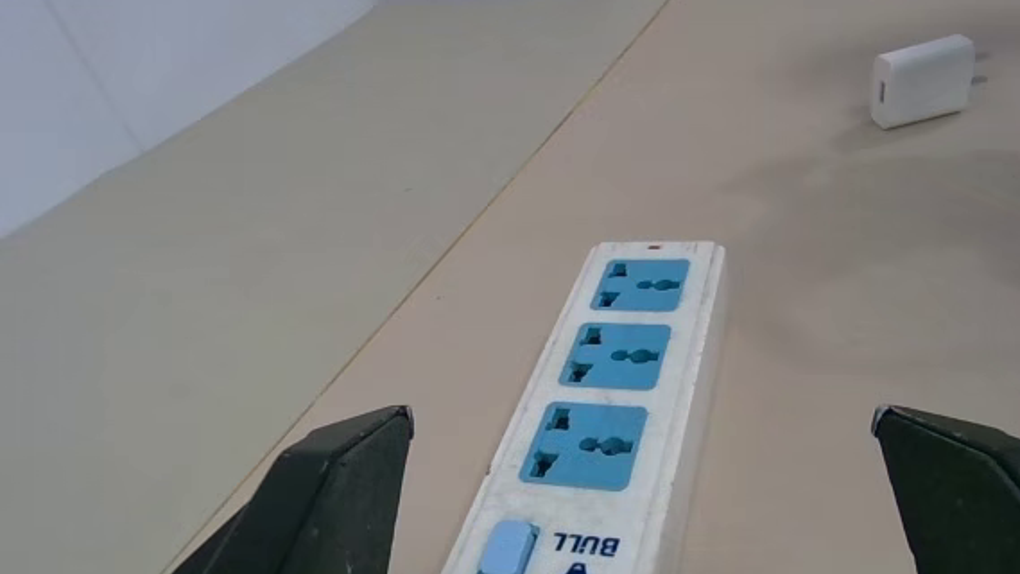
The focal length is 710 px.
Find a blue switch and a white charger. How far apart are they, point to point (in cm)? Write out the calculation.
Blue switch: at (508, 549), depth ≈ 19.0 cm
White charger: at (922, 81), depth ≈ 38.2 cm
Offset in the image plane ≈ 29.5 cm
Depth offset = 38.2 - 19.0 = 19.2 cm
Straight-line distance = √(offset in the image plane² + depth offset²) = √(29.5² + 19.2²) = 35.2 cm
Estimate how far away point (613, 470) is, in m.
0.207
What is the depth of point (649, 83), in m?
0.520
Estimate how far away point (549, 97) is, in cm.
53.8
